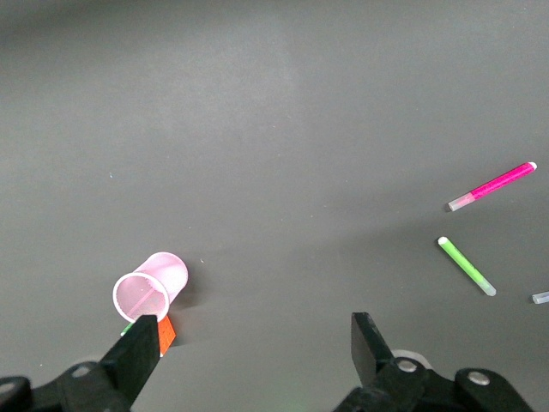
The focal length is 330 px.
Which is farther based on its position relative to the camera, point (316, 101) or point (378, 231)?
point (378, 231)

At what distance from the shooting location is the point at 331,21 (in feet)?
1.555

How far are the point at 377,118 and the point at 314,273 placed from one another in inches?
10.67

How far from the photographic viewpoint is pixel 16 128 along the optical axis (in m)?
0.556

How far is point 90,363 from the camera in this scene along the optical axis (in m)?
0.111

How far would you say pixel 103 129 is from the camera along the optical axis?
54.3 cm

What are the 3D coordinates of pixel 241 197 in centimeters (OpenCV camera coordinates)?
(-5.9, -2.0, 55.1)

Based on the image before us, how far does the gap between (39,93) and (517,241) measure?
81.1 centimetres

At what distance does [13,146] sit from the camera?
0.565 metres

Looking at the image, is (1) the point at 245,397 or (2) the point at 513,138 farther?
(1) the point at 245,397

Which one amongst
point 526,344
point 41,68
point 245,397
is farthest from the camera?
point 245,397

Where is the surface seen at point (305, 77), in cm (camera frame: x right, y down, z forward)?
(4.3, -19.7, 49.6)

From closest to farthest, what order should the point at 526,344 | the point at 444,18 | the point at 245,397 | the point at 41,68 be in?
the point at 444,18 → the point at 41,68 → the point at 526,344 → the point at 245,397

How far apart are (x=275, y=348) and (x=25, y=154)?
1.836 ft

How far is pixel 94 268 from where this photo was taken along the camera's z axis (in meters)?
0.609

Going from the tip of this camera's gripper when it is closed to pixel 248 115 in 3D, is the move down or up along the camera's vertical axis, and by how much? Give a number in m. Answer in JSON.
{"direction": "up", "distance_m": 0.209}

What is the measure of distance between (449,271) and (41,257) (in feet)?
2.391

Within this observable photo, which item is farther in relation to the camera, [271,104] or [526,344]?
[526,344]

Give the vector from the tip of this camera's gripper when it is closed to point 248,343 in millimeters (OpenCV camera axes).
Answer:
(-43, 188, 454)

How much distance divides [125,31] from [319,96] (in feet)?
1.023

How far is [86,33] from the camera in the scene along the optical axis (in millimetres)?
509

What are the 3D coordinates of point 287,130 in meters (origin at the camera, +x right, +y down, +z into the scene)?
(0.017, -0.122, 0.517)

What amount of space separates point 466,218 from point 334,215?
0.684ft

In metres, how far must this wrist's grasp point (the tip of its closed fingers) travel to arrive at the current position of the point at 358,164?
0.404

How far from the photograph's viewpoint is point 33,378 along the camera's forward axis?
2.253 feet

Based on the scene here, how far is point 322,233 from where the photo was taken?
553 mm

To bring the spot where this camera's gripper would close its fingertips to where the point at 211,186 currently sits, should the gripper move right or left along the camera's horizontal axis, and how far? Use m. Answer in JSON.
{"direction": "left", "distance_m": 0.098}
